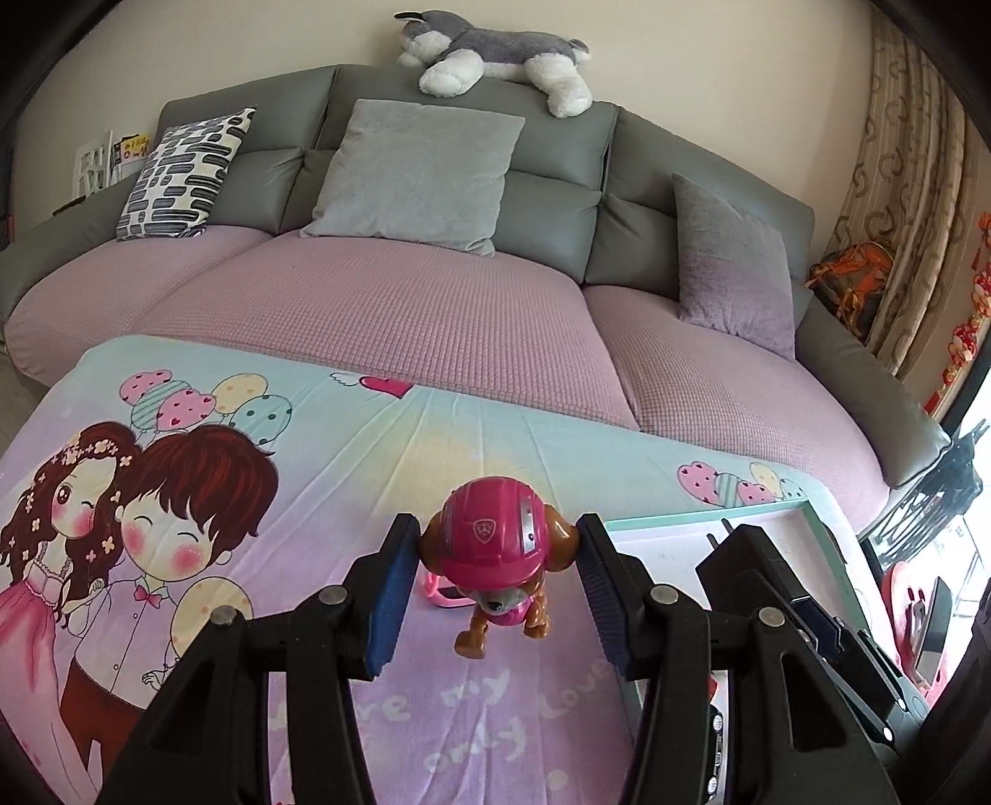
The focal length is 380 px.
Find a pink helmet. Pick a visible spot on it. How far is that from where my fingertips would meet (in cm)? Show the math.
Where the fingertips would meet: at (493, 525), depth ≈ 13.1 cm
Pink helmet: at (493, 524), depth ≈ 9.6 cm
Forward = object depth − fingertip depth = 9.6 − 13.1 = -3.5 cm
Right of the fingertips ≈ 0.0 cm
Down from the fingertips ≈ -1.0 cm
Distance = √(forward² + right² + down²) = √((-3.5)² + 0.0² + (-1.0)²) = 3.6 cm
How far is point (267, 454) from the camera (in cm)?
26.1
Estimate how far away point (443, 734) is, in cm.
15.9
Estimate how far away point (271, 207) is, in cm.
74.0
